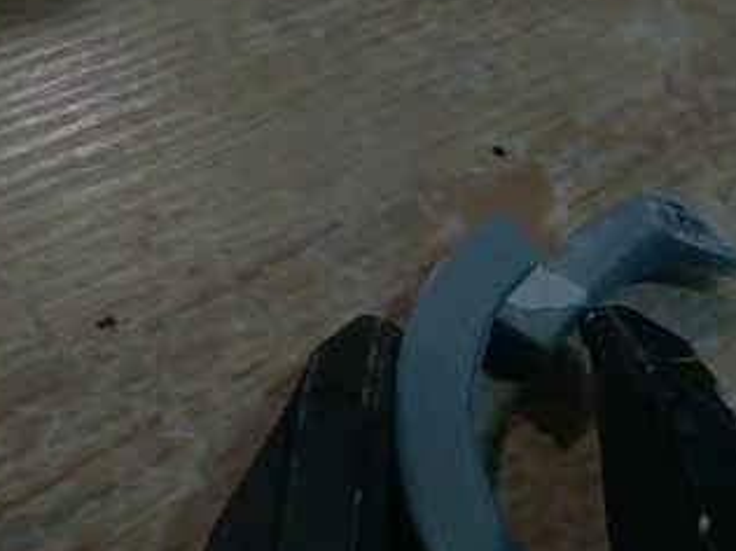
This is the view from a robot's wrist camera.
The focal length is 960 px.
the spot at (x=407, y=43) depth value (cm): 13.8
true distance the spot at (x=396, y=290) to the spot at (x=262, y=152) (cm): 2.6
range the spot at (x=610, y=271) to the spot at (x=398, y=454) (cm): 3.5
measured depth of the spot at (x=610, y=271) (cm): 11.5
